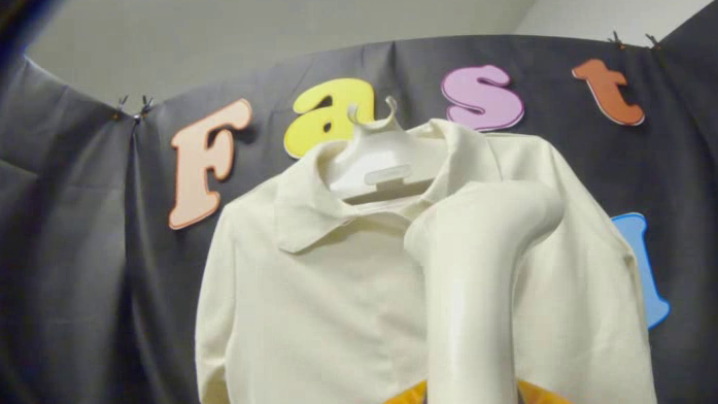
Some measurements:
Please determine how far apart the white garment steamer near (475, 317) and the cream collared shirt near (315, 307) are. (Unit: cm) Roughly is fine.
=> 19
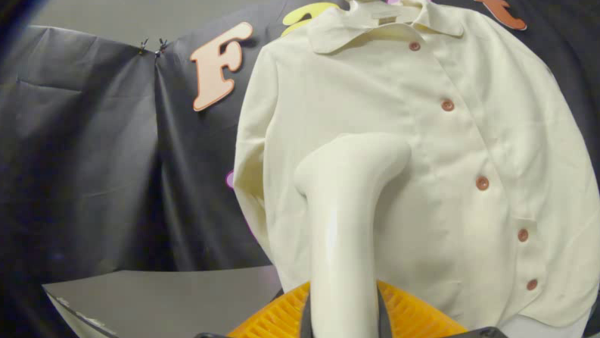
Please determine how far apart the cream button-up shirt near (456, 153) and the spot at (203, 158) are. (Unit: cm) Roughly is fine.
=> 68
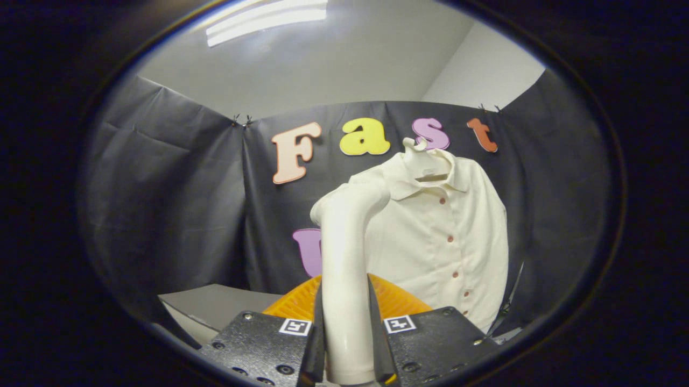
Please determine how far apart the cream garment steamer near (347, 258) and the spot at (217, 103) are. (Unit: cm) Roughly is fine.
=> 250
